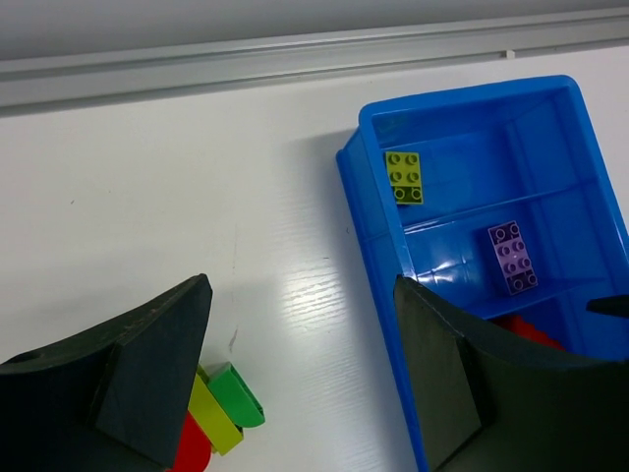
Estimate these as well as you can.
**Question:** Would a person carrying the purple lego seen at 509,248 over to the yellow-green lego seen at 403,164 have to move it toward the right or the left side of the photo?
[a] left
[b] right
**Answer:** [a] left

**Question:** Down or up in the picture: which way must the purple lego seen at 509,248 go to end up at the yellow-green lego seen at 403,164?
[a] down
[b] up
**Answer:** [b] up

